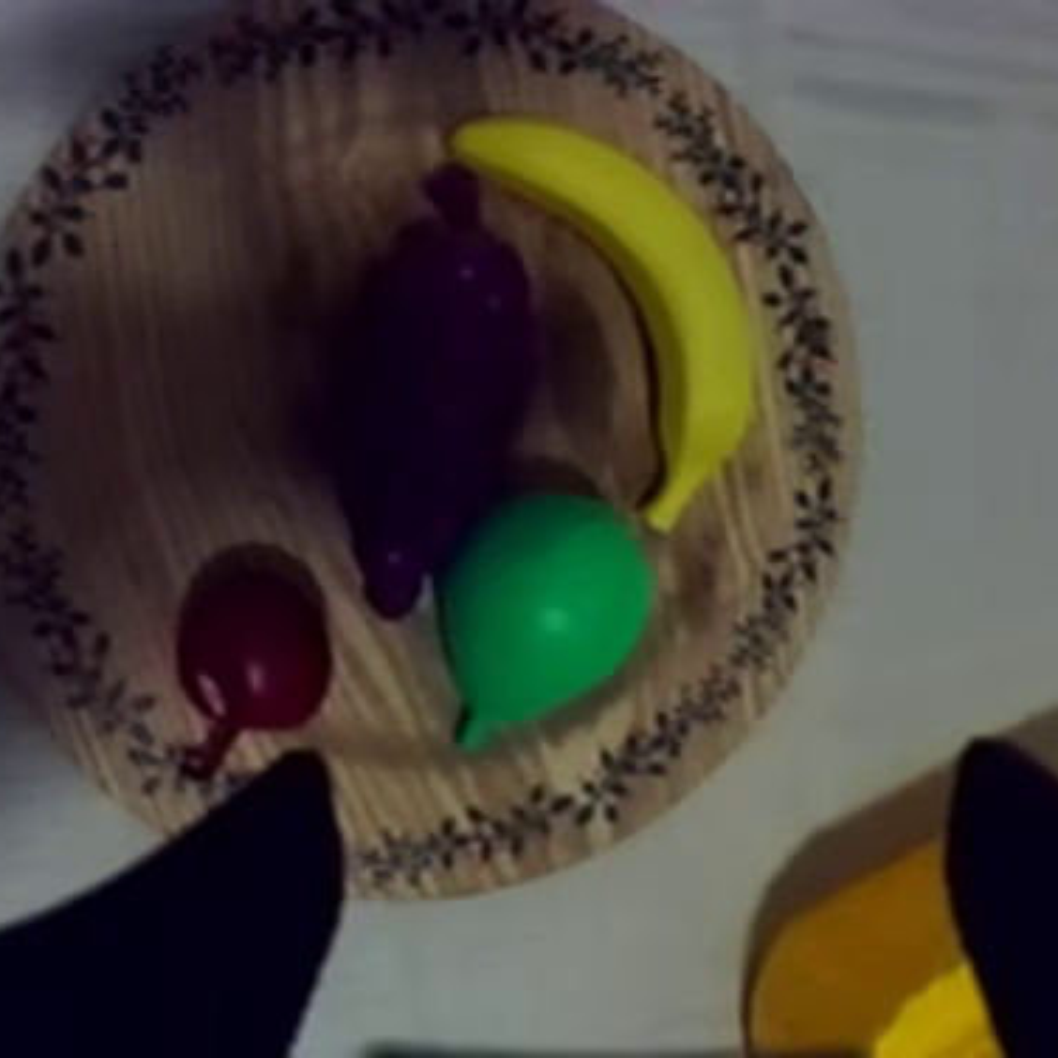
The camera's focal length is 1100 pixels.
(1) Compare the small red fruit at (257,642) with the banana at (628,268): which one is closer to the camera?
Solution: the small red fruit
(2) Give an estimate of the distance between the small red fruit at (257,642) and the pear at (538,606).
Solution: 7.9 cm
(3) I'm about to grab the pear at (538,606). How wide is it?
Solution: 6.3 cm
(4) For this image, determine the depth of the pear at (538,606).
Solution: 30.1 cm
